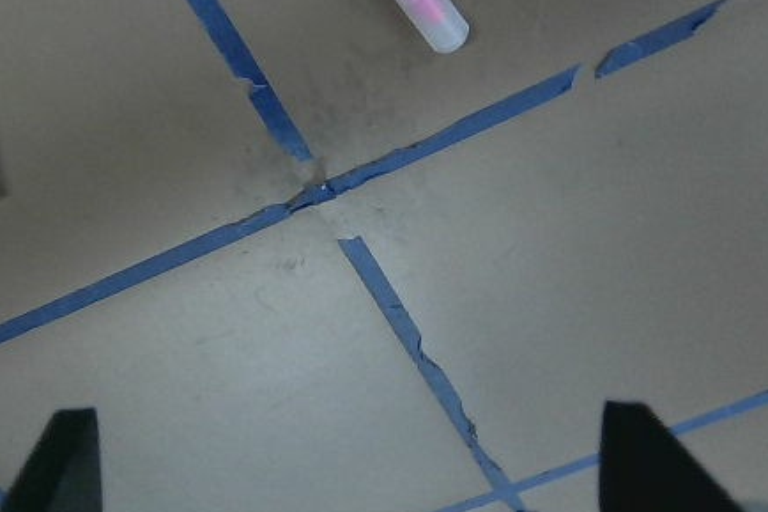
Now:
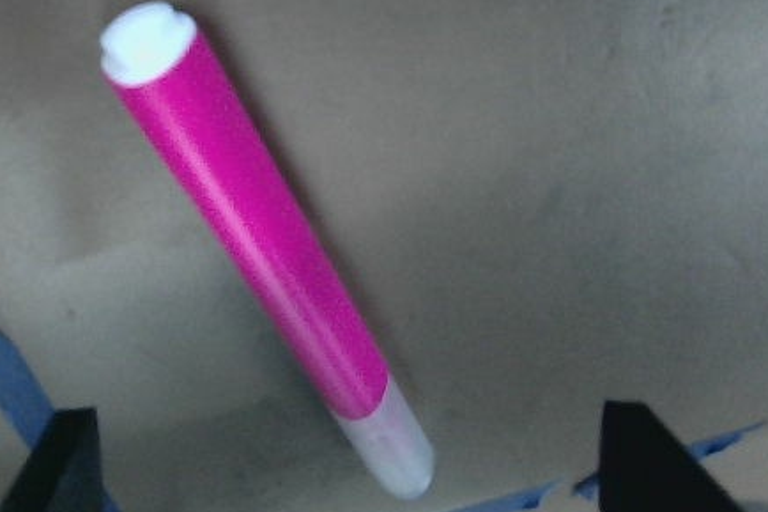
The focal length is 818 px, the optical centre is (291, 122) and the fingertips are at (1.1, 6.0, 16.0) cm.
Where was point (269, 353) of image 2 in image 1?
out of view
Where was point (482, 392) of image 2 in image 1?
out of view
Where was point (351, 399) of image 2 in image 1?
out of view
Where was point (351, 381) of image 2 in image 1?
out of view
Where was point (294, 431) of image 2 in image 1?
[375, 25]
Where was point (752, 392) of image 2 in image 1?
out of view
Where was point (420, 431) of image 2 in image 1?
[451, 4]
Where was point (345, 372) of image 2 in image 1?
out of view
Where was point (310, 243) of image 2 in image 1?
out of view
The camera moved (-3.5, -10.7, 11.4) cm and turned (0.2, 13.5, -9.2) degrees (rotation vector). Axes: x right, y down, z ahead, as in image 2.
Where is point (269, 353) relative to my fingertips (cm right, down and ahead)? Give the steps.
Match in image 1: out of view, so can't triangulate
Depth by eye ≈ 17.4 cm
Right of the camera = (x − centre x) × depth ÷ focal length = (269 − 291) × 17.4 ÷ 818 = -0.5 cm
Down from the camera = (y − centre y) × depth ÷ focal length = (353 − 122) × 17.4 ÷ 818 = 4.9 cm
Offset = (right, down, depth) − fingertips = (-0.5, 4.9, 17.4) − (1.1, 6.0, 16.0) = (-1.6, -1.1, 1.4) cm
If I closed now, would that point be between the fingertips? no
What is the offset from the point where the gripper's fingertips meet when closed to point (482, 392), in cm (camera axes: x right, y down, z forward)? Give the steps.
Match in image 1: out of view, so can't triangulate
Depth by eye ≈ 19.4 cm
Right of the camera = (x − centre x) × depth ÷ focal length = (482 − 291) × 19.4 ÷ 818 = 4.5 cm
Down from the camera = (y − centre y) × depth ÷ focal length = (392 − 122) × 19.4 ÷ 818 = 6.4 cm
Offset = (right, down, depth) − fingertips = (4.5, 6.4, 19.4) − (1.1, 6.0, 16.0) = (3.4, 0.4, 3.4) cm
If I closed now, would that point be between the fingertips? no
